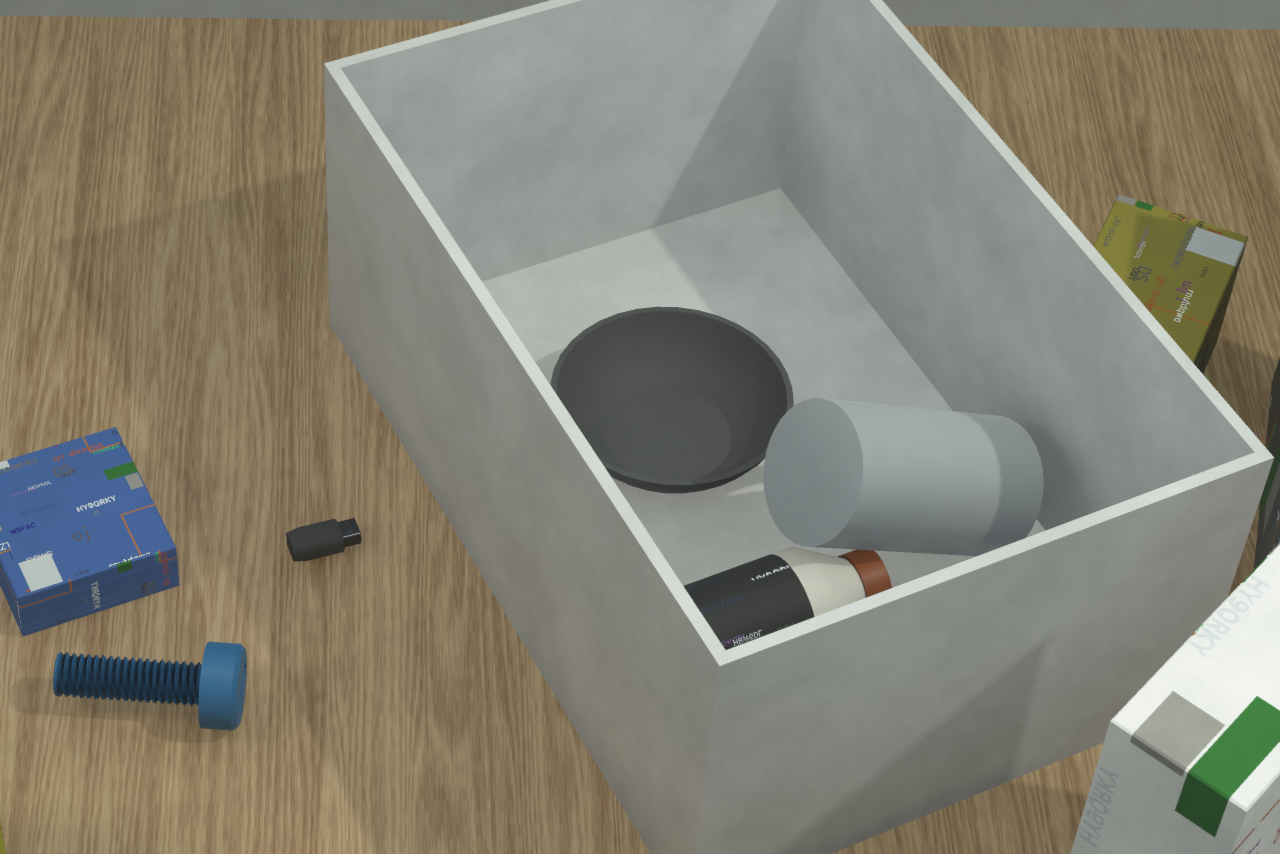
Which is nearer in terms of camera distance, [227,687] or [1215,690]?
[1215,690]

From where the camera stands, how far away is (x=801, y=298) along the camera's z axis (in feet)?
4.888

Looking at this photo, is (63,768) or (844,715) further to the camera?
(63,768)

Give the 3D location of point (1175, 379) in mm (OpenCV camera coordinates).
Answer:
(228, -20, 1247)

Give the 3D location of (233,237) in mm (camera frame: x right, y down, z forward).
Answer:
(-208, -97, 1498)

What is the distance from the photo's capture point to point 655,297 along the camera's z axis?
148.4 cm

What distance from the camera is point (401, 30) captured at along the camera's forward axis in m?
1.616

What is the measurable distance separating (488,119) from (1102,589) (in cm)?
38.9

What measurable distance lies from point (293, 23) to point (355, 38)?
3.6 cm

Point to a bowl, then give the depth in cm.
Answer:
[673,397], 143.2 cm

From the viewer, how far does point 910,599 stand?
114.8 centimetres

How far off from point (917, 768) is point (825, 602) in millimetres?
90

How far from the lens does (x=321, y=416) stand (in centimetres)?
141.9

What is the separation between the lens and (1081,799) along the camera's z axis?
50.93 inches

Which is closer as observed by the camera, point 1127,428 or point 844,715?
point 844,715

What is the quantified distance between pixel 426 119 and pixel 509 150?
0.187ft

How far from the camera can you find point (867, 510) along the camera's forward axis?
127.6cm

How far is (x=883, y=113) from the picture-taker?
1.413 meters

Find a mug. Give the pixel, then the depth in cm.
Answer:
(901, 478), 128.3 cm
